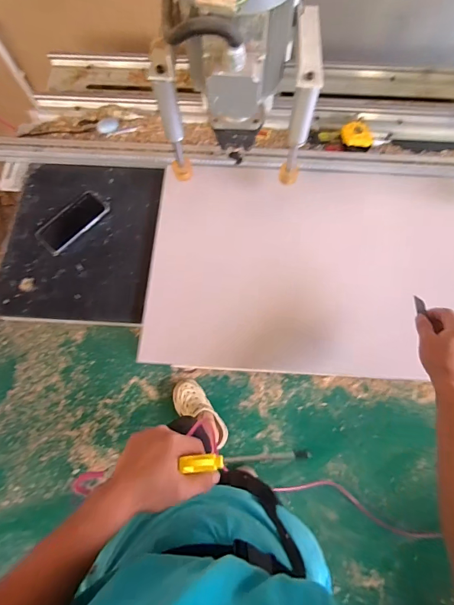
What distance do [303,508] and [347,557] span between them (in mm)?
204

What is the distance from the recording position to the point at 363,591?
131.8cm

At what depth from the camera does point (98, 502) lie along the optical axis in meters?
0.424

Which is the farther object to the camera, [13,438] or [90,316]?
[13,438]

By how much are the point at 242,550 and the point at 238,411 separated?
1022mm

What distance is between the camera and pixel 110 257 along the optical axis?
782mm

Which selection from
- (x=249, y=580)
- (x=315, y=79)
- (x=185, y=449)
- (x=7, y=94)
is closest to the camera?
(x=249, y=580)

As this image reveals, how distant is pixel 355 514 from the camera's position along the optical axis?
136.4 cm

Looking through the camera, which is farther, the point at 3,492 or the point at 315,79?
the point at 3,492

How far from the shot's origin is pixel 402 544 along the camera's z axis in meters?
1.307

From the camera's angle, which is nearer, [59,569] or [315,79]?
[59,569]

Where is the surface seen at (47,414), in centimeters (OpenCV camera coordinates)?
(-68.6, 41.6, 144.2)

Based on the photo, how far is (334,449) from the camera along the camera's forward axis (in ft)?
4.628

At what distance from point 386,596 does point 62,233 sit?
4.955ft

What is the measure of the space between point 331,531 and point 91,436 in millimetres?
930

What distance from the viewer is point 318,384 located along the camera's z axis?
1500mm

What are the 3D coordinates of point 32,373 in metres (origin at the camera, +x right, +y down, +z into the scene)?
(-0.781, 0.273, 1.495)

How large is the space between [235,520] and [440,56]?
1257mm

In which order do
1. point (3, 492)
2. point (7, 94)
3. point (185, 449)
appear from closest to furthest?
1. point (185, 449)
2. point (7, 94)
3. point (3, 492)

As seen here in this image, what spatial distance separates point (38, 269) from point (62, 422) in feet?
2.883

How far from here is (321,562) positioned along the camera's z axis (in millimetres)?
598

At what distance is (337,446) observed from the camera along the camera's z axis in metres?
1.413

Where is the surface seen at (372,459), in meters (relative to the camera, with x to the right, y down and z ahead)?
(0.528, 0.560, 1.375)
